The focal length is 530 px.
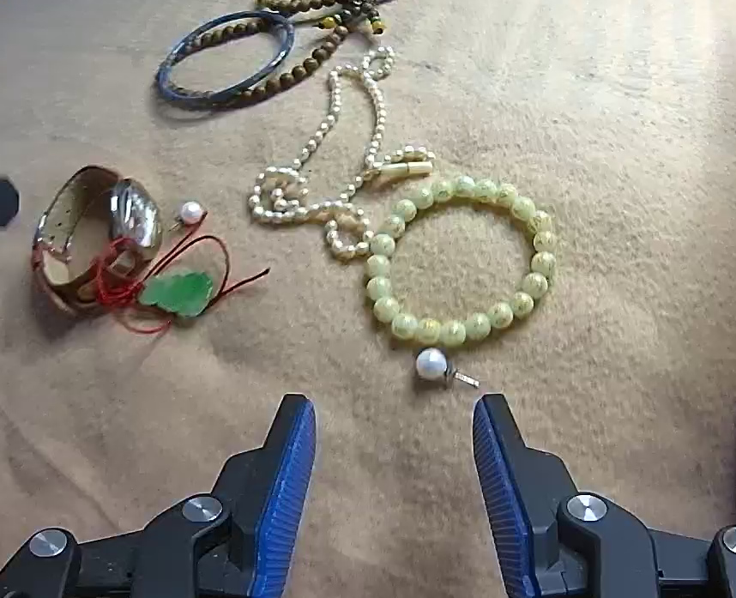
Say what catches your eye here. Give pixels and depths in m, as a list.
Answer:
- pearl stud (431, 365): 0.151 m

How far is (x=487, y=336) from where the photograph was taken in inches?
6.11

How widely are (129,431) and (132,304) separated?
4.9 cm

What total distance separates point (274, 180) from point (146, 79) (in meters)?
0.119

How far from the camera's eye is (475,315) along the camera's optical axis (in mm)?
154

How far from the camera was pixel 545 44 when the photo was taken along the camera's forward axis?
0.201m

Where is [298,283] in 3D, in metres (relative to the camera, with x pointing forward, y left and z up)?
(0.175, 0.023, 0.005)

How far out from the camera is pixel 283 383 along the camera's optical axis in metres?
0.162

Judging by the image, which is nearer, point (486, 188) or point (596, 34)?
point (486, 188)

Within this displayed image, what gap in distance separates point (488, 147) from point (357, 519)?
0.436 feet

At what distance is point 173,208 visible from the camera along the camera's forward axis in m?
0.202

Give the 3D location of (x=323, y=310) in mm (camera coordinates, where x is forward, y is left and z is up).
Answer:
(170, 14, -4)

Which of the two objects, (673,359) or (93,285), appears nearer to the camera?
(673,359)

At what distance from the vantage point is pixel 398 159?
186 mm

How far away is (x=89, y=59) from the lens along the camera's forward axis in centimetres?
27.0

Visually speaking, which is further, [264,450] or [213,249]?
[213,249]

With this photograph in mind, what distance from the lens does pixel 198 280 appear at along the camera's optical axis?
18.2cm

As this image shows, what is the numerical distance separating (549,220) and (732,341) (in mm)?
72
